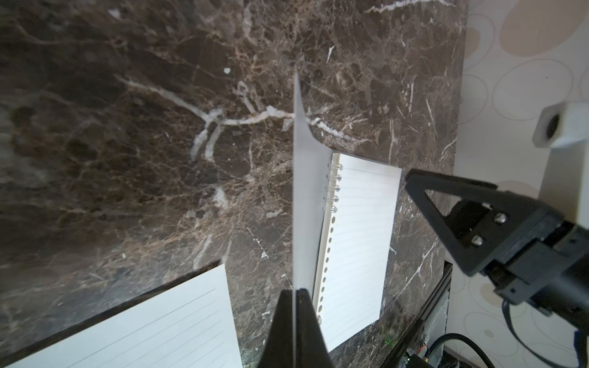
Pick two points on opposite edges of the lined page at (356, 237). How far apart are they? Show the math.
Physical size ~ 20.9 cm
Opposite edges: (340, 344), (368, 161)
Size in pixels = sqrt((368 - 340)**2 + (344 - 161)**2) = 185 px
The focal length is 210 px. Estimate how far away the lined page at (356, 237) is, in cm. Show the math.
Depth = focal length * physical size / size in pixels = 210 * 20.9 / 185 = 23.7 cm
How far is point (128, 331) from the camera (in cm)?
11.4
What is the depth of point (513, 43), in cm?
41.0
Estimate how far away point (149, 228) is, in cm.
11.5
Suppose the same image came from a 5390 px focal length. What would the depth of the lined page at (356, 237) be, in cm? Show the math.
Depth = focal length * physical size / size in pixels = 5390 * 20.9 / 185 = 608.9 cm
